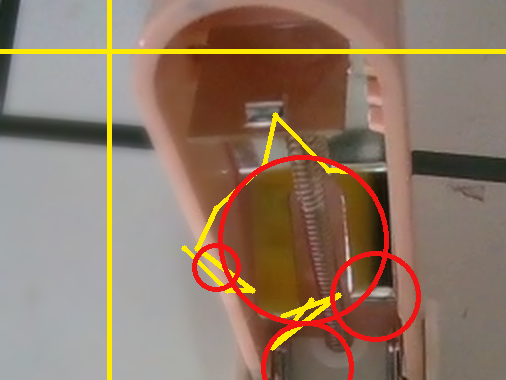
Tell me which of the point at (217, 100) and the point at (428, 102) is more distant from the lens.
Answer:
point at (428, 102)
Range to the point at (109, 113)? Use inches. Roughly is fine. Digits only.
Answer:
5
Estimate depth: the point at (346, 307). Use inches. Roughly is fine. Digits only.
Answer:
4
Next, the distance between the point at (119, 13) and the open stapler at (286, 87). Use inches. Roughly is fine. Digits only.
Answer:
3
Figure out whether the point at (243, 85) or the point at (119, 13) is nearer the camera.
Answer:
point at (243, 85)
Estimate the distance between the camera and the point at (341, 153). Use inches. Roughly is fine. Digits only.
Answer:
3
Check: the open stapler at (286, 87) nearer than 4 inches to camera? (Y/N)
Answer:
Y
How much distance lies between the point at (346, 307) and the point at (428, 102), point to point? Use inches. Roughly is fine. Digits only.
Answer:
2
